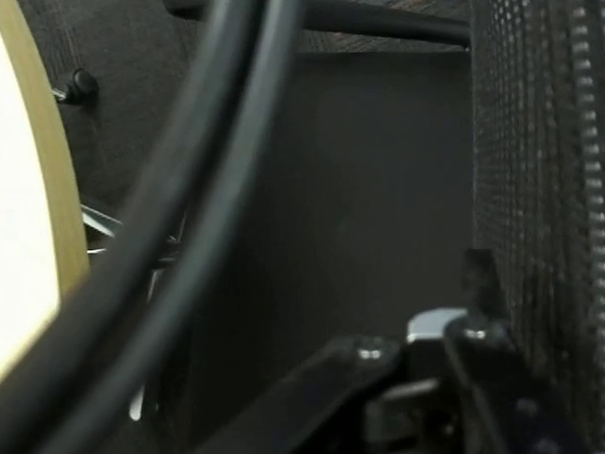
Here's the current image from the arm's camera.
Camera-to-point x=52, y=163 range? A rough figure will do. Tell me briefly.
I'd say 0.50 meters.
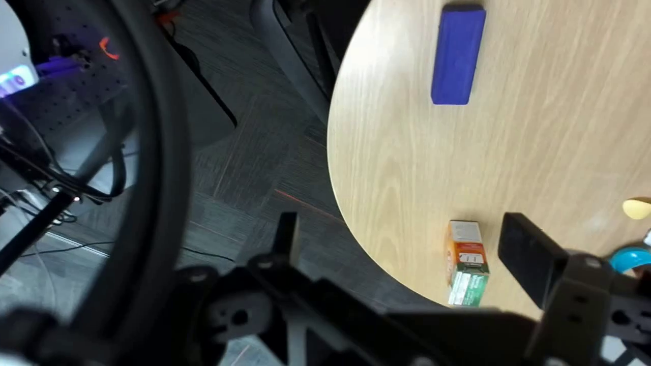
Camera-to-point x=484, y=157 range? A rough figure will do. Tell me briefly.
I'd say 0.60 meters.
